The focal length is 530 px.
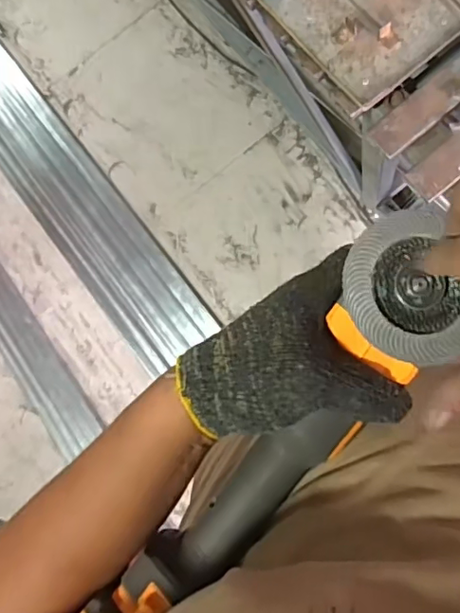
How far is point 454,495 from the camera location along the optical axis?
0.32 m

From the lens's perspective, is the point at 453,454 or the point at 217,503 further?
the point at 217,503

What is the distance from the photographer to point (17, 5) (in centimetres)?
171.2

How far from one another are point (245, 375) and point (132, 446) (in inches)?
3.36

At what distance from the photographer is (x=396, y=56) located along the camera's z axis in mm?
618

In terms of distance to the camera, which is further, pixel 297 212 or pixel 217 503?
pixel 297 212

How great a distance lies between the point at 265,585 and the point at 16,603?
164 mm

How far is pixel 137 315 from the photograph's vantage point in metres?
1.61

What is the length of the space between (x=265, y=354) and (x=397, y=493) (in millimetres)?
113

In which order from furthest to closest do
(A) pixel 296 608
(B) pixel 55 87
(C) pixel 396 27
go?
1. (B) pixel 55 87
2. (C) pixel 396 27
3. (A) pixel 296 608

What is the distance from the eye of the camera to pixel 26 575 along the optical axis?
36.7 centimetres

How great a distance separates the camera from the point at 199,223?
1.60 metres

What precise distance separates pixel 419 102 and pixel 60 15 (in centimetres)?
148.8

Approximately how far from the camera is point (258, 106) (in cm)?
153.9

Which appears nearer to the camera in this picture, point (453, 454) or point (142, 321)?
point (453, 454)

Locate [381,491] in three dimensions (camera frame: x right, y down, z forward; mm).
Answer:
(92, 106, 332)

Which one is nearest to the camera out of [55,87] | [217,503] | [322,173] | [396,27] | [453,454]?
[453,454]

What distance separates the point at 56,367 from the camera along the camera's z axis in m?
1.70

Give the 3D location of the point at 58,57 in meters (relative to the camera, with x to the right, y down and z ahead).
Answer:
(-0.564, -0.825, 1.692)

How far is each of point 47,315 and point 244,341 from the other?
1.48 m

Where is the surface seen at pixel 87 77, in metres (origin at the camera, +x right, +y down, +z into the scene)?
(-0.464, -0.754, 1.680)

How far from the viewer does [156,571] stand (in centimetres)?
37.0

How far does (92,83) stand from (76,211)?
42.8 centimetres
